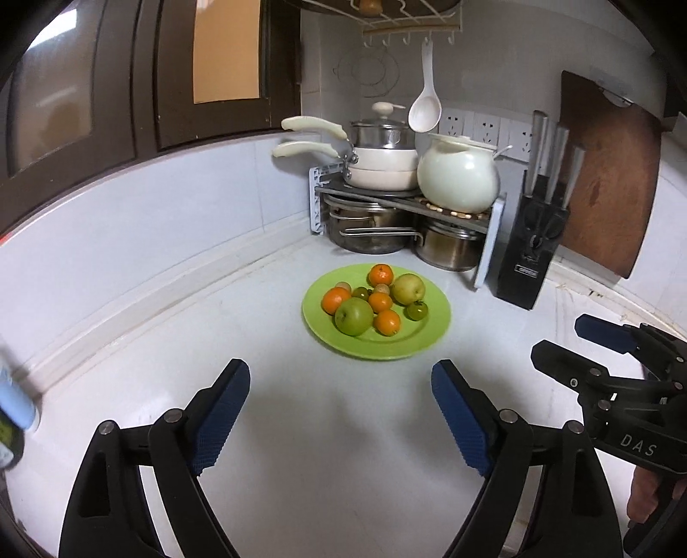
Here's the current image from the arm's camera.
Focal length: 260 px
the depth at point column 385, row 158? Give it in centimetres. Approx. 45.6 cm
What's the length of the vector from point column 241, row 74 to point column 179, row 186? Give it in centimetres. Approx. 29.8 cm
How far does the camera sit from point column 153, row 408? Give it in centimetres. Approx. 24.1 cm
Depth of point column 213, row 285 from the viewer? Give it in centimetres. Approx. 45.8 cm
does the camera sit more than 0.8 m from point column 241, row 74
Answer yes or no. No
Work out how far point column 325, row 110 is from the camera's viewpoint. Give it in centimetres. Approx. 51.3 cm
